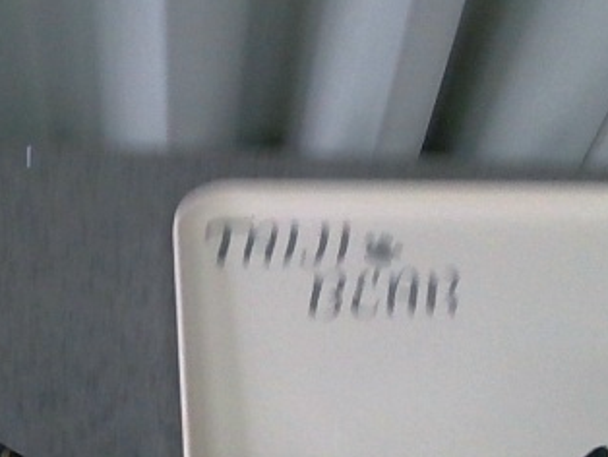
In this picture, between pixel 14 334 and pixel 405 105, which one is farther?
pixel 405 105

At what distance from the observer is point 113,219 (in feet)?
1.473

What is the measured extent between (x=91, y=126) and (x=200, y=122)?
72mm

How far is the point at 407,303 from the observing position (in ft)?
1.421

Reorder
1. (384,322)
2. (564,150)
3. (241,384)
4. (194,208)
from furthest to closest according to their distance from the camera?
(564,150), (194,208), (384,322), (241,384)

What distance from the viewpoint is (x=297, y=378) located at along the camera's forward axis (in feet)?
1.210

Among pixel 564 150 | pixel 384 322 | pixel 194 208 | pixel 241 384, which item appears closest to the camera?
pixel 241 384

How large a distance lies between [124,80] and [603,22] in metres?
0.268

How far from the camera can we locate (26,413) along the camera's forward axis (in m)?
0.326

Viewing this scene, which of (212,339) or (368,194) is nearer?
(212,339)

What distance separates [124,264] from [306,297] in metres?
0.101

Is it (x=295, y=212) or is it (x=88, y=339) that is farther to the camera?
(x=295, y=212)

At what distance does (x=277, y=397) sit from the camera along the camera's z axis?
35.6 cm

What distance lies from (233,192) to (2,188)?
13.8 cm

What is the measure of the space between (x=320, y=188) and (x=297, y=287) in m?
0.081

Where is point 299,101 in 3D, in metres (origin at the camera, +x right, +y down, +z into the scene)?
(-0.004, -0.074, 0.477)

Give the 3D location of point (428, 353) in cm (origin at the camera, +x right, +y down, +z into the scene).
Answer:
(6.4, 6.5, 40.3)

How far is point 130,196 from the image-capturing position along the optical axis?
47.0 centimetres

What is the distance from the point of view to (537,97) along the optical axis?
0.486 meters

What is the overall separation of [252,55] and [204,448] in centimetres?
22.5

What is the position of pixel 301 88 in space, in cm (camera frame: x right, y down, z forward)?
(-0.3, -8.1, 47.2)

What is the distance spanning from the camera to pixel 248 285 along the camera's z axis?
417mm

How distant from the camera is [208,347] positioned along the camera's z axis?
1.234 ft
